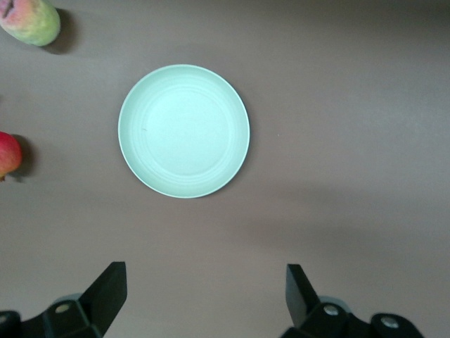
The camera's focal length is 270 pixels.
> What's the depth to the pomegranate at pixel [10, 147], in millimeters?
462mm
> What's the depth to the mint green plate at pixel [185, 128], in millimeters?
486mm
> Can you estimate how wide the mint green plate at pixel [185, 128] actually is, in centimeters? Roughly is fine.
23cm
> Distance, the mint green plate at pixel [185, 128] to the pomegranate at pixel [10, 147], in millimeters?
301mm
